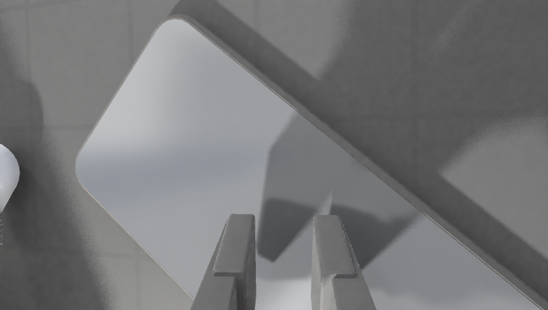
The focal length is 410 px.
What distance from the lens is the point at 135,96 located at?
0.133m

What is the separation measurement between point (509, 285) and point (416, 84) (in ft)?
0.186

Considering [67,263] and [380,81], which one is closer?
[380,81]

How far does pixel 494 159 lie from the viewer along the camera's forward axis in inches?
4.28

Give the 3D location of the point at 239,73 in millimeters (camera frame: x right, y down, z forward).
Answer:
(-10, -24, 121)

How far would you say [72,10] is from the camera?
0.149 meters

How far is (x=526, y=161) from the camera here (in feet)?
0.349

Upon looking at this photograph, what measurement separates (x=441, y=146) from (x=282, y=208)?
0.048 metres

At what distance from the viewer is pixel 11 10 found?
15.8 cm

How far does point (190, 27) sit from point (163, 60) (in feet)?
0.045

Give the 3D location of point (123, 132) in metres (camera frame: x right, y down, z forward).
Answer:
(-0.050, -0.007, 0.135)

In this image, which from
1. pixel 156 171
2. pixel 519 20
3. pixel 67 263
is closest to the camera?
pixel 519 20

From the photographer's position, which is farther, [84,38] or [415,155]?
[84,38]

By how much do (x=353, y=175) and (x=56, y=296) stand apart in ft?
0.411

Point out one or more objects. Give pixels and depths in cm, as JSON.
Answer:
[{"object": "phone", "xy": [276, 168], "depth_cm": 11.9}]

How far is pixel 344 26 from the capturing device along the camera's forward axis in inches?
4.70

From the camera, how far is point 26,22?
0.156m

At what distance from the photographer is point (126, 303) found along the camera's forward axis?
147mm
